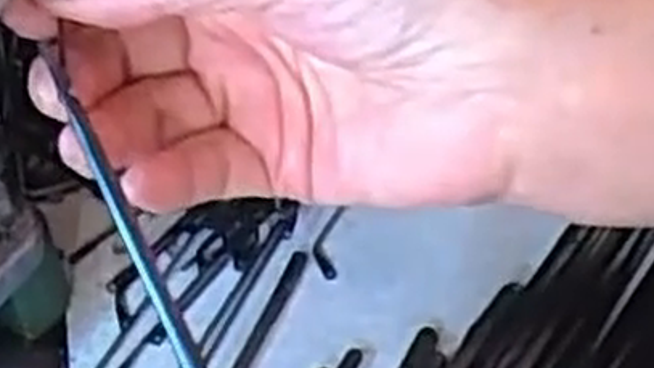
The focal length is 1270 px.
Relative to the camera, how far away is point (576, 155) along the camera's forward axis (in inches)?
11.10

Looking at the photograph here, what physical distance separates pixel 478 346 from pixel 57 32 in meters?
0.124

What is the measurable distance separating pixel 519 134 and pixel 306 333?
3.05 inches

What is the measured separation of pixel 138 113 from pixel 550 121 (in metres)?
0.095

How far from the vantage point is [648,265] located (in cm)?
32.3

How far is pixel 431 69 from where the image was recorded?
0.273 m

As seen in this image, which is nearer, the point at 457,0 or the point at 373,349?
the point at 457,0

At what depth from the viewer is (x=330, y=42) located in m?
0.274

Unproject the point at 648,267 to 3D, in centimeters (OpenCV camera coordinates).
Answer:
(8.1, 2.1, 32.3)

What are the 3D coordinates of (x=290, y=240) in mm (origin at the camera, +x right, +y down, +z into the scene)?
(-10, 15, 336)

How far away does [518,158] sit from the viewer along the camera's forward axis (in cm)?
28.3

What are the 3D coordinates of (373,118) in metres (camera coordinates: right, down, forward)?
(0.011, -0.015, 0.292)

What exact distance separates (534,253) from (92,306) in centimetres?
11.5

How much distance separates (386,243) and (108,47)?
91 mm

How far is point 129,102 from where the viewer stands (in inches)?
11.86

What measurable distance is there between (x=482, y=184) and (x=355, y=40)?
0.045m

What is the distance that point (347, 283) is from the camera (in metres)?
0.330

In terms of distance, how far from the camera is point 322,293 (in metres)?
0.328

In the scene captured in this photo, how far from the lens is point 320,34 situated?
27.4 cm

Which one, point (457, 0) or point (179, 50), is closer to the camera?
point (457, 0)
